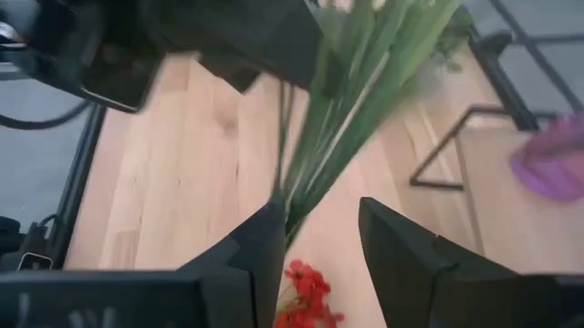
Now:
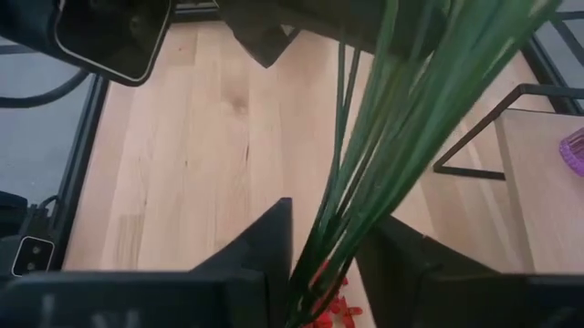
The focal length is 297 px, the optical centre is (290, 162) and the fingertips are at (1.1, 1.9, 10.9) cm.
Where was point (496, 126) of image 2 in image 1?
[456, 142]
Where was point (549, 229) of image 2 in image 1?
[502, 233]
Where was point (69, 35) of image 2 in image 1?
[89, 80]
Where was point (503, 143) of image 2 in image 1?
[461, 157]
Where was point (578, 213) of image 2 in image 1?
[528, 219]
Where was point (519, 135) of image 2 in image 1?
[475, 151]
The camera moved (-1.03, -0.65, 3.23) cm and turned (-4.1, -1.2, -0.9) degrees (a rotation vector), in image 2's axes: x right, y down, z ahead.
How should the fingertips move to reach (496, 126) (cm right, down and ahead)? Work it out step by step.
Match in image 1: (456, 142)
Lens distortion: small
With the camera's turn undone = (456, 142) rotated by (4.1, 1.2, 0.9) degrees = (466, 123)
Shift in x = 466 - 496 = -30 px
Pixels from centre = 466 - 290 = 176 px
Depth = (focal length * move right - pixels from centre * move ahead) / shift = (297 * (-1.03) - 176 * 3.23) / (-30) = (-305.91 - 568.48) / (-30) = -874.39 / (-30) = 29.1 cm
Right of the camera ~ 20.5 cm
Down from the camera ~ -3.6 cm
Offset = (right, down, depth) - fingertips = (20.5, -3.6, 29.1) - (1.1, 1.9, 10.9) = (19.4, -5.5, 18.2) cm
If I closed now, would that point be between the fingertips? no
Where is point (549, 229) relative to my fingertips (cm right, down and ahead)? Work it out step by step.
Match in image 1: (502, 233)
Lens distortion: small
With the camera's turn undone = (502, 233) rotated by (4.1, 1.2, 0.9) degrees = (507, 215)
Shift in x = 507 - 549 = -42 px
Pixels from centre = 507 - 290 = 217 px
Depth = (focal length * move right - pixels from centre * move ahead) / shift = (297 * (-1.03) - 217 * 3.23) / (-42) = (-305.91 - 700.91) / (-42) = -1006.82 / (-42) = 24.0 cm
Right of the camera ~ 21.2 cm
Down from the camera ~ 5.5 cm
Offset = (right, down, depth) - fingertips = (21.2, 5.5, 24.0) - (1.1, 1.9, 10.9) = (20.1, 3.6, 13.1) cm
If I closed now, would that point be between the fingertips? no
